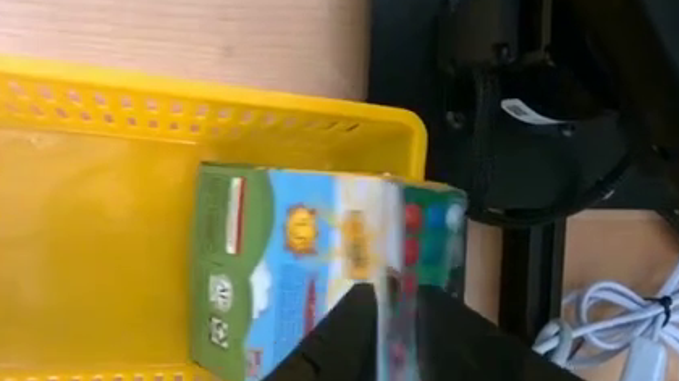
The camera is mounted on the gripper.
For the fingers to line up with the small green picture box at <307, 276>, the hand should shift 2.2cm left.
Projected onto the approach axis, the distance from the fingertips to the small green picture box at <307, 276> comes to 2.2cm.
